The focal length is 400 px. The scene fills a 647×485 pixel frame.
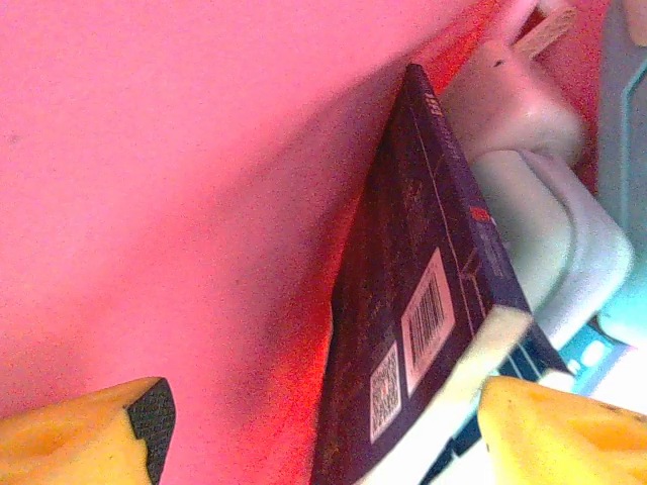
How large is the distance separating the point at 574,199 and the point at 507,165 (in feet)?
0.108

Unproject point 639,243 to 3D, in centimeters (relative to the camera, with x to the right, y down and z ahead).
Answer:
(11.3, -0.1, 14.1)

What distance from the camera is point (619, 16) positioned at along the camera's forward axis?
0.528ft

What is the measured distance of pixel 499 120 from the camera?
183 mm

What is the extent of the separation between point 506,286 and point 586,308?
77mm

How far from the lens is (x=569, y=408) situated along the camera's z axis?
2.85 inches

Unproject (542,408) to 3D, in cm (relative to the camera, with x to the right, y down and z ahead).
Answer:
(4.0, 3.0, 7.3)

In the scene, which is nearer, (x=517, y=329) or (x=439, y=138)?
(x=517, y=329)

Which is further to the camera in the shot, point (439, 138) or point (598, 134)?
point (598, 134)

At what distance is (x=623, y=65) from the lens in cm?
15.6

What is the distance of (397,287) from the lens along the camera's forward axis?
5.28 inches

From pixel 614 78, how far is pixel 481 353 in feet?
0.469

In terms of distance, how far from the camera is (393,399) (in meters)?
0.115

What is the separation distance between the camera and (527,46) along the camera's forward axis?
0.725ft

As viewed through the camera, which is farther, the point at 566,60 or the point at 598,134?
the point at 566,60

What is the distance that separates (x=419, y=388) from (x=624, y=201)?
0.366ft

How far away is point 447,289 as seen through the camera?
105 mm

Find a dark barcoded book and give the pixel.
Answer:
(404,304)
